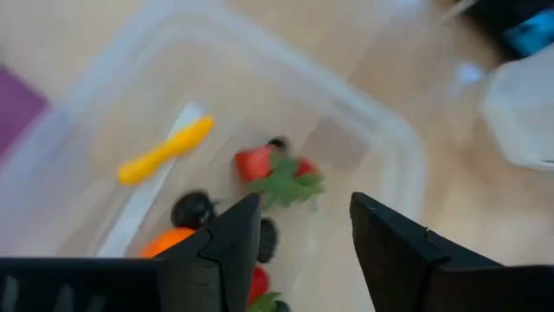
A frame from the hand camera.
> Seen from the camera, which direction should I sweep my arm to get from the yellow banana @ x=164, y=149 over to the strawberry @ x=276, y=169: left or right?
Right
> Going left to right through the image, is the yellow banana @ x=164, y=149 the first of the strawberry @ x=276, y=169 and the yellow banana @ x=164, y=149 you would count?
Yes
